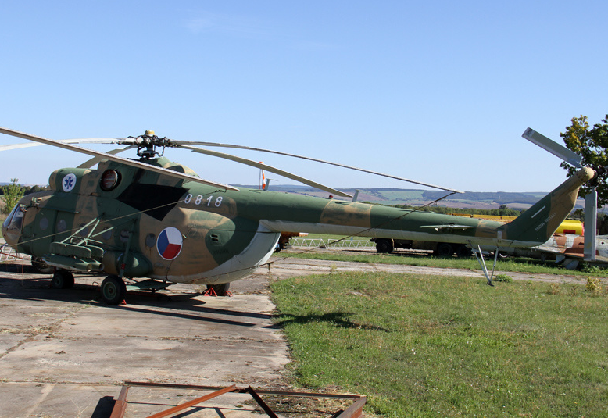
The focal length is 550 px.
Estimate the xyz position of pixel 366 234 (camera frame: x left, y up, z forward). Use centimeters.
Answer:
(-149, -60, 1318)

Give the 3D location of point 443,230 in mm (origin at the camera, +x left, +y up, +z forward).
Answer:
(-3220, -510, 12666)

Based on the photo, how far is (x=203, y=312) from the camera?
1386 cm

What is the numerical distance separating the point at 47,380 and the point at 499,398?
6594 mm

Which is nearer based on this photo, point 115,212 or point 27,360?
point 27,360

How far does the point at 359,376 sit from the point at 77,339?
18.3ft

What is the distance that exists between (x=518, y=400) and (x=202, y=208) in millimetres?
8944

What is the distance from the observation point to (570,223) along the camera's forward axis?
35.1 metres

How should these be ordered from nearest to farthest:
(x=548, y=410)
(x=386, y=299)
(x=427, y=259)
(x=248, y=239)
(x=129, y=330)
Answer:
(x=548, y=410)
(x=129, y=330)
(x=248, y=239)
(x=386, y=299)
(x=427, y=259)

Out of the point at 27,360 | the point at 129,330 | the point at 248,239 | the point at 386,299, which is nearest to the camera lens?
the point at 27,360

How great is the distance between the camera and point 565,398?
308 inches

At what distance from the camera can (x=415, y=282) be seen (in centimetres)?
2028

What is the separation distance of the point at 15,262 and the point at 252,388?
1680 centimetres

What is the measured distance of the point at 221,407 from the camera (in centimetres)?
731

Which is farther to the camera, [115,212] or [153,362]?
[115,212]

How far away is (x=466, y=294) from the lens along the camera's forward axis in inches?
697

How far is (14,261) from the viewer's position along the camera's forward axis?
69.1 feet

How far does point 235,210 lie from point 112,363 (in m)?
5.52

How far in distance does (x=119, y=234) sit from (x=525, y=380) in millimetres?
10499

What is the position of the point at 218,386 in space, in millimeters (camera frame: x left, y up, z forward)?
(1227, -2548, 7870)

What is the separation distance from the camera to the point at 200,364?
932cm

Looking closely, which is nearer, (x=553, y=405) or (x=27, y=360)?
(x=553, y=405)

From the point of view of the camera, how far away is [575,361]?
973 cm
